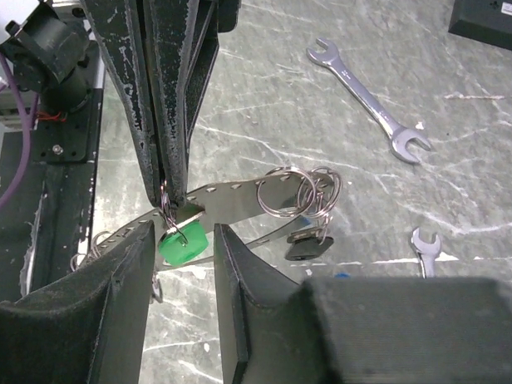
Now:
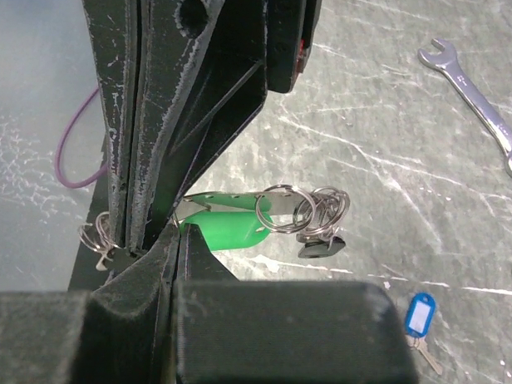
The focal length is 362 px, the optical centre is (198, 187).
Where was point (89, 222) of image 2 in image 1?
out of view
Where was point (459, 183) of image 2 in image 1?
[356, 167]
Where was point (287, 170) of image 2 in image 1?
[201, 174]
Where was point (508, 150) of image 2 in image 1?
[390, 134]
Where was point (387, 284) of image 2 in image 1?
[309, 271]
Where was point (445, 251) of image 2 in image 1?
[353, 231]
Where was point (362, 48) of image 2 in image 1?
[257, 50]
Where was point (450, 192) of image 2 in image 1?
[350, 176]
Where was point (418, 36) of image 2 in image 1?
[304, 37]
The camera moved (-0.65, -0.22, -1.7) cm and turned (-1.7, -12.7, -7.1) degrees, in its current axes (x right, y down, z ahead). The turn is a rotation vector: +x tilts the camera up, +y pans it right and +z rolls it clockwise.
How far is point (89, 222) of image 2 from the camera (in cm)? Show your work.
Match in image 1: out of view, so can't triangulate
Estimated depth ~ 48.4 cm
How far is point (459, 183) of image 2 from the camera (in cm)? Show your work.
Match in image 1: (356, 167)
Lens distortion: small
Corrected for the turn = (356, 167) rotated by (1.7, 12.7, 7.1) degrees = (466, 181)
Disparity in x = 466 - 459 = 7 px, too small to triangulate
Estimated depth ~ 42.4 cm
